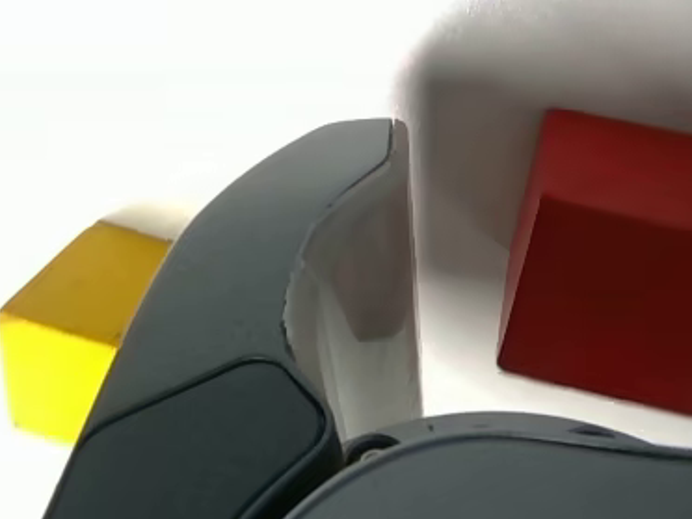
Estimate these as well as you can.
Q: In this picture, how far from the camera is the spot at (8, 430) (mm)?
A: 270 mm
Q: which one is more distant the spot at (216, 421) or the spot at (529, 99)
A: the spot at (529, 99)
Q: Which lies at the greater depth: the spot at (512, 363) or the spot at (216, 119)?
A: the spot at (216, 119)
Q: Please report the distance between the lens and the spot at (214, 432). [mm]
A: 71 mm
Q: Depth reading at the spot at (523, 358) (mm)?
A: 138 mm
